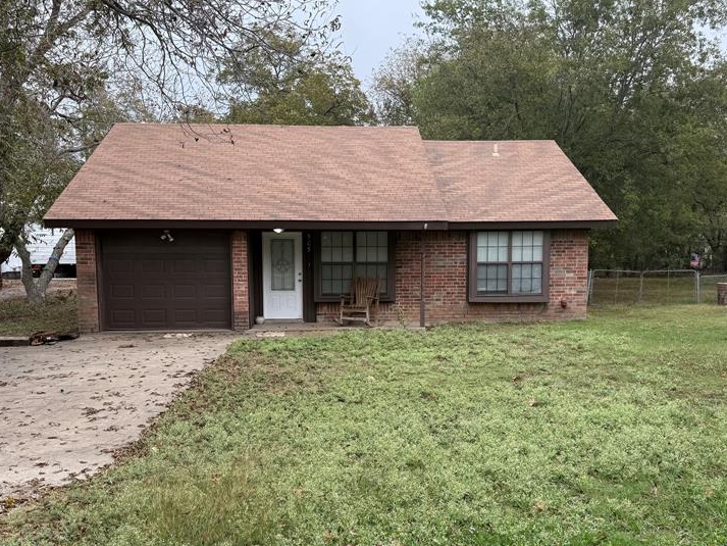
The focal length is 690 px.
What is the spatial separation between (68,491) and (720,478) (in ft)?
15.0

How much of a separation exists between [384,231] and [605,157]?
381 inches

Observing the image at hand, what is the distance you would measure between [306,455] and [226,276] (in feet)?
29.9

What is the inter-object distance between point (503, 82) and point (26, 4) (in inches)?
608

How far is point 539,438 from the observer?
5.82 metres

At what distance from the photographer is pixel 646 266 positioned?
118 ft

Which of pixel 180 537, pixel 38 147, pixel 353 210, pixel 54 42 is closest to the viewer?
pixel 180 537

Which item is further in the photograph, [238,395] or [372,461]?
[238,395]

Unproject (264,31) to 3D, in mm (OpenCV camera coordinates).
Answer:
(-886, -2160, 6386)

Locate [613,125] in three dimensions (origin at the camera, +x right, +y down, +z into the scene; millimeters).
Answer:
(7437, -4376, 20863)

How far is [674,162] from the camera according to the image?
1993 cm

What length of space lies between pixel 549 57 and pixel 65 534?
18775mm

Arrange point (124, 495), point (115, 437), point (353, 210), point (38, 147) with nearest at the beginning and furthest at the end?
1. point (124, 495)
2. point (115, 437)
3. point (38, 147)
4. point (353, 210)

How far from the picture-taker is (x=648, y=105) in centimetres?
2024

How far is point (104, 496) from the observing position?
4.54m

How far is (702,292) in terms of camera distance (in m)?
22.9

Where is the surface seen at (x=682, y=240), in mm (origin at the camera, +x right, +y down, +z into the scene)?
(11616, -1169, 25208)

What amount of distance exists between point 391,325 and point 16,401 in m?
7.95

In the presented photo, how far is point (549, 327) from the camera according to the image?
45.3 feet

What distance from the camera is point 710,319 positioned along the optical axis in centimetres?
1493

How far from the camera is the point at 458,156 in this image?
1734 cm

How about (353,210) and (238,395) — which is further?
(353,210)

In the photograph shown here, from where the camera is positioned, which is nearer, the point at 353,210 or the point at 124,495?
the point at 124,495
